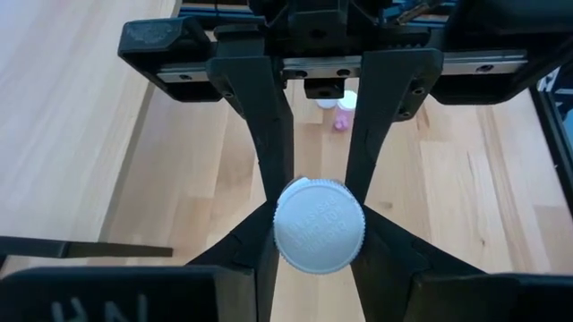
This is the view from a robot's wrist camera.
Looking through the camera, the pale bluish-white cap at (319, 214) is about 8.5 cm away.
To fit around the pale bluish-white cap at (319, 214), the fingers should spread 2.6 cm.
